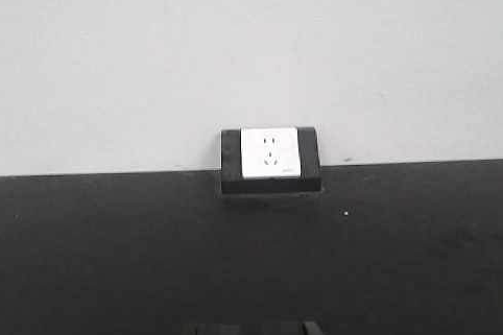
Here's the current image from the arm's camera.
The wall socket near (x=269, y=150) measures 8 centimeters across.
